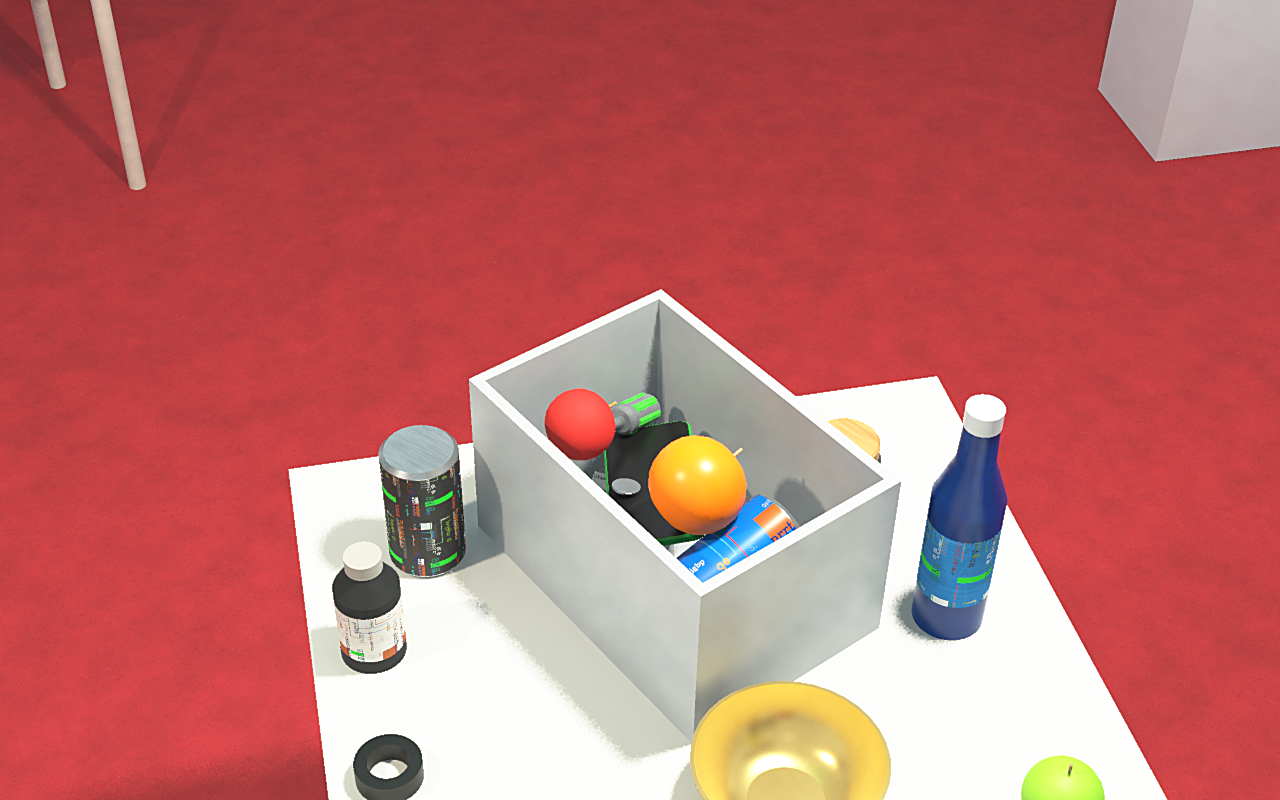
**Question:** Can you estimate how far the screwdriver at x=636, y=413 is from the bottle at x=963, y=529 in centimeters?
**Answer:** I get 31 cm.

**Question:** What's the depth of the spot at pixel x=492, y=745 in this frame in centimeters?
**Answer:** The spot at pixel x=492, y=745 sits about 140 cm away.

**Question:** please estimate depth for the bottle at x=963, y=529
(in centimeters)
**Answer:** Looks like 141 cm.

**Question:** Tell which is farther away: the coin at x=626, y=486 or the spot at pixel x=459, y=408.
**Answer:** The spot at pixel x=459, y=408 is the farther one.

